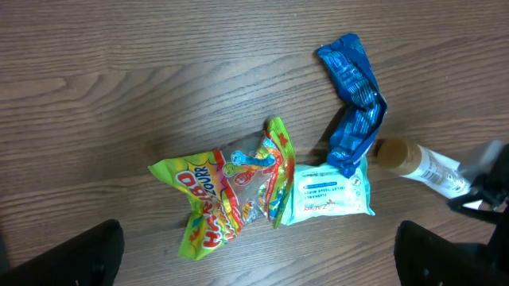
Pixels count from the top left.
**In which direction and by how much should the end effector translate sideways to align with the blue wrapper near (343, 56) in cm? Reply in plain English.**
Roughly 10.8 cm right.

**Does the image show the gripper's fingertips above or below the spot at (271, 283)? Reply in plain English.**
In the image, the gripper's fingertips are above the spot at (271, 283).

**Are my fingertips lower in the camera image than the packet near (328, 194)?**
Yes.

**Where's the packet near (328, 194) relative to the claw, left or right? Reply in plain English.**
I'd say right.

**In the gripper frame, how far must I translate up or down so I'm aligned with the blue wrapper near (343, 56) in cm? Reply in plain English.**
The blue wrapper near (343, 56) is 2.9 cm up.

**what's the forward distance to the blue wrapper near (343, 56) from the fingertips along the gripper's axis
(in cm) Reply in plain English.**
Still 26.1 cm.

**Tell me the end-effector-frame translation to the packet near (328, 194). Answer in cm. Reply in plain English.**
It's 9.3 cm right, 13.2 cm down and 19.9 cm forward.

